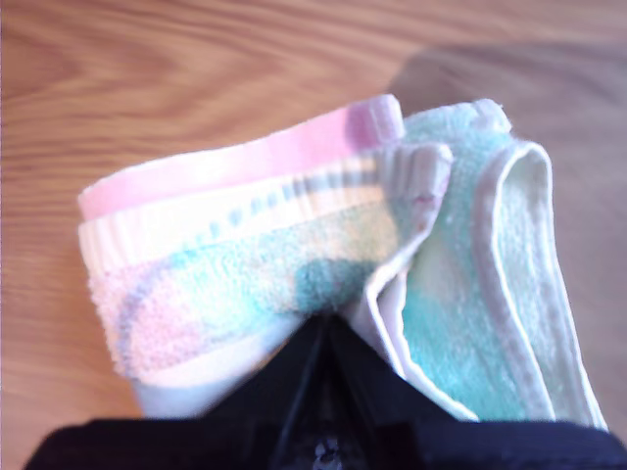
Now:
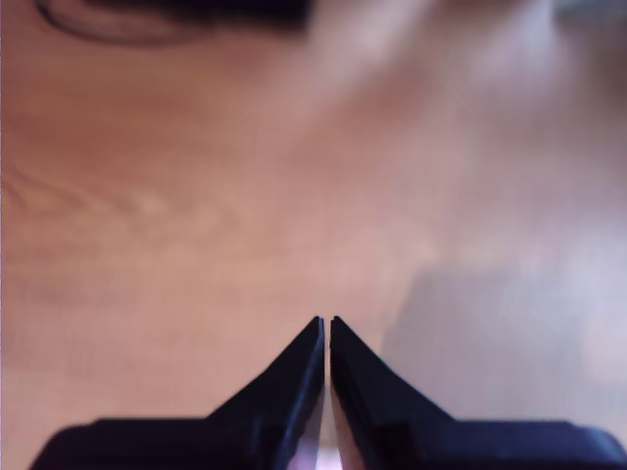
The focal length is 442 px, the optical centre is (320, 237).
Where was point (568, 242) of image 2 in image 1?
out of view
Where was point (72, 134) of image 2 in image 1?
out of view
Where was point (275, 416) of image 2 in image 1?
on the gripper
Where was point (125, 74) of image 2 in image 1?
out of view
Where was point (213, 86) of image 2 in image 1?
out of view
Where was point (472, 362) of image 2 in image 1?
out of view
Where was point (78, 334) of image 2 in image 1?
[24, 287]
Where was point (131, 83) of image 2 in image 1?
out of view
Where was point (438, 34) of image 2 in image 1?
out of view
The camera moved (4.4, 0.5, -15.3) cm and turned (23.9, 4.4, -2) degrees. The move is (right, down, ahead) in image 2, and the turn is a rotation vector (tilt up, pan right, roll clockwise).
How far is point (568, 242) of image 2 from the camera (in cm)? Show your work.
In image 1: out of view, so can't triangulate
Depth by eye: about 27.3 cm
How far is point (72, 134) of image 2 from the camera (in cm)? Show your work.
In image 1: out of view, so can't triangulate
Depth by eye: about 30.5 cm
